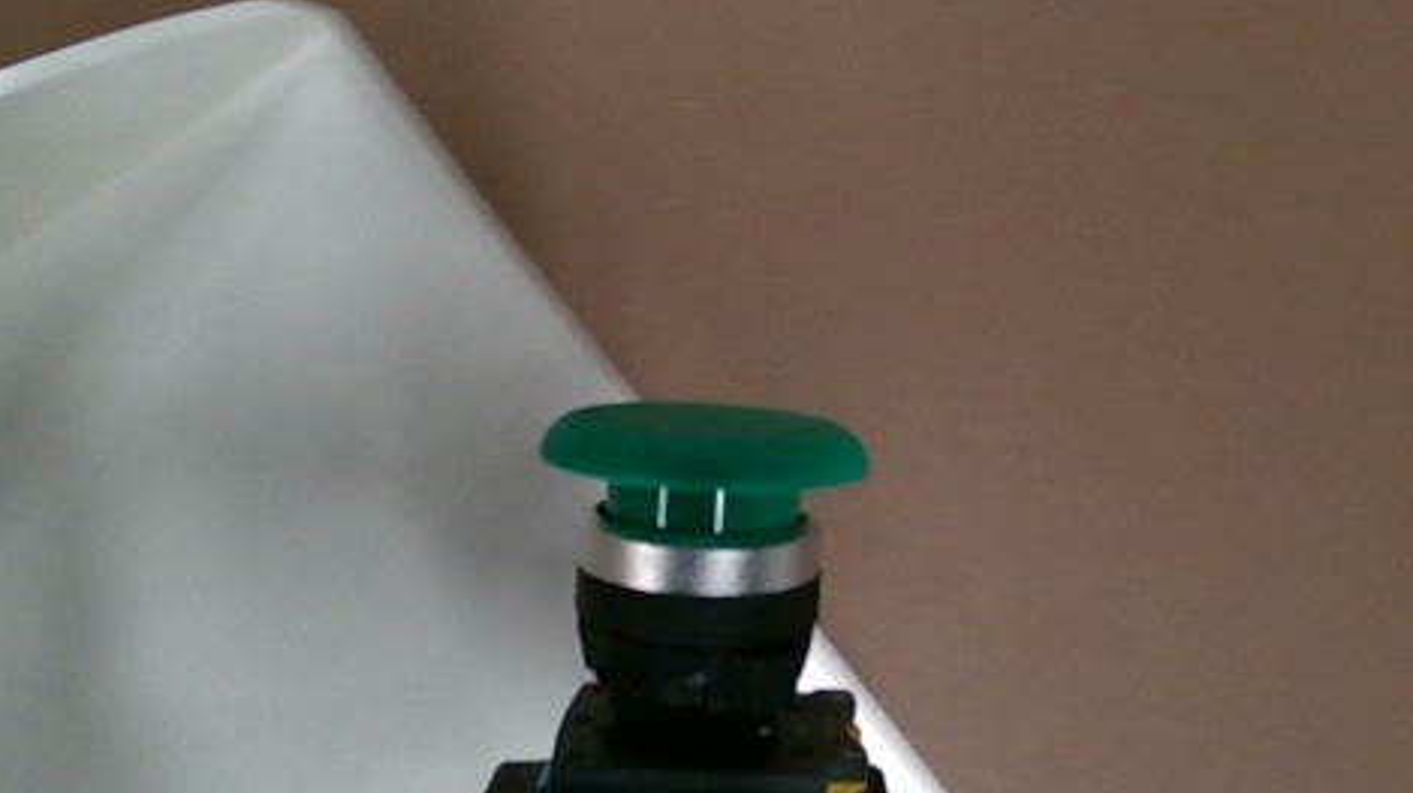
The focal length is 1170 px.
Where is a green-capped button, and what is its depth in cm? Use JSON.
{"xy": [694, 468], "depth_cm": 14.5}
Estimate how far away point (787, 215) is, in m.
0.34
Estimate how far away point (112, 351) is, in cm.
25.9
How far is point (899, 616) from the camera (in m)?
0.34
